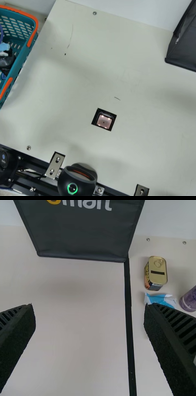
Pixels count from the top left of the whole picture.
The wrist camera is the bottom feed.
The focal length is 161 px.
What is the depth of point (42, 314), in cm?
44.3
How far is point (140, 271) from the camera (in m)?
0.529
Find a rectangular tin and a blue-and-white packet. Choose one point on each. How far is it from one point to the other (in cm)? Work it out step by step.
Rectangular tin: pixel (157, 273), depth ≈ 47.3 cm
Blue-and-white packet: pixel (162, 299), depth ≈ 43.8 cm
Gap across the image ≈ 7.8 cm
Depth gap = 47.3 - 43.8 = 3.5 cm
Distance = sqrt(gap across the image^2 + depth gap^2) = sqrt(7.8^2 + 3.5^2) = 8.5 cm
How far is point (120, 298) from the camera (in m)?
0.482
